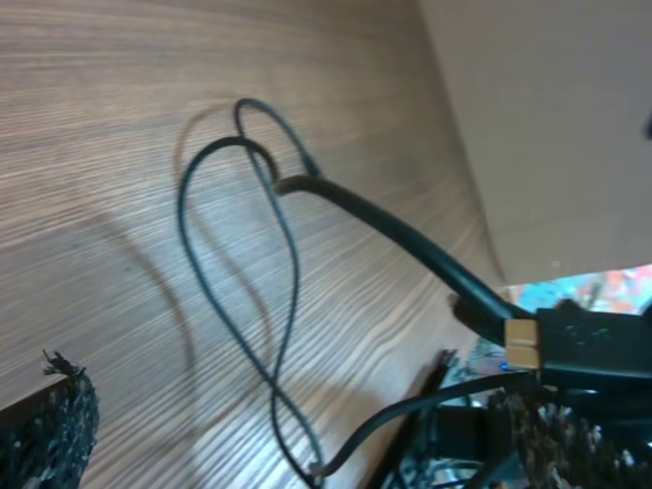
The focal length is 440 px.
The point at (565, 216) appears at a camera distance of 894 millimeters.
The camera depth at the point at (256, 59) is 450 millimeters.
The point at (560, 436) appears at a camera distance of 83 millimeters.
From the look of it, the point at (374, 326) is 533 millimeters from the camera.
The photo places the point at (212, 344) at a depth of 344 millimeters.
From the point at (192, 253) to the point at (212, 344) it is 73 millimeters.
